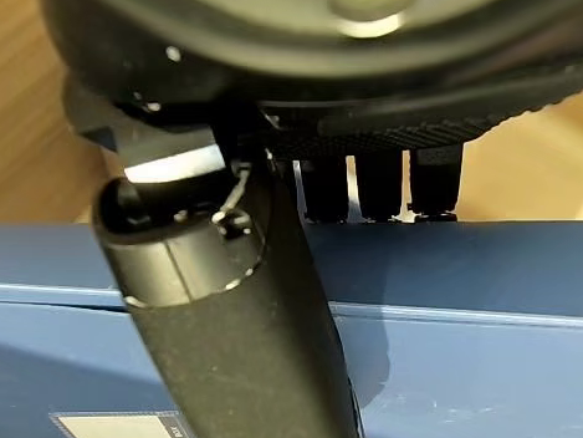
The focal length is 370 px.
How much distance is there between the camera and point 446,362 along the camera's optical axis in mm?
93

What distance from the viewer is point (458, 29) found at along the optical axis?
46 millimetres

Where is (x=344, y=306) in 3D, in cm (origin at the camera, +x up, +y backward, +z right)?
(-2.0, -8.5, 1.2)

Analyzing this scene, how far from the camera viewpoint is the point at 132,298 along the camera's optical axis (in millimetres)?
60

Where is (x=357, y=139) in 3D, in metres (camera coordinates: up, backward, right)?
(0.015, -0.071, 0.012)

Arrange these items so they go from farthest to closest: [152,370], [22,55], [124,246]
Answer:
[22,55] > [152,370] > [124,246]

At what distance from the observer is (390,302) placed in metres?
0.085

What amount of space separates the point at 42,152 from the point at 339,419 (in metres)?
0.362

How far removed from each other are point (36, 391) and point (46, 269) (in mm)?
53

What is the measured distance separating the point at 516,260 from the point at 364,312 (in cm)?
4.3

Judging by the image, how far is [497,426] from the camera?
10.8 centimetres

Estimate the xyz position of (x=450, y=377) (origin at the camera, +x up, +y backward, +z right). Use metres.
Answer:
(-0.043, -0.096, 0.043)

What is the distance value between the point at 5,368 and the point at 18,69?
0.244 m

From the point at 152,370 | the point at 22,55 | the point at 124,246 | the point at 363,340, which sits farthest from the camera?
the point at 22,55

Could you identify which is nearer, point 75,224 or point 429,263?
point 429,263

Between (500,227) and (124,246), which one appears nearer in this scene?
(124,246)

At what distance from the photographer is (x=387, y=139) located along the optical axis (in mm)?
72

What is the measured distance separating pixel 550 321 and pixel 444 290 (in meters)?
0.024

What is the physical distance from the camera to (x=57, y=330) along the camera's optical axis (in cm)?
11.1

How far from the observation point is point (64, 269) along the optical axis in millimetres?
112

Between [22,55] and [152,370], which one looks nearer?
[152,370]

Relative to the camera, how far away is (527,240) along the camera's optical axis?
0.095 metres

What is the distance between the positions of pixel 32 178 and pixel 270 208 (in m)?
0.359
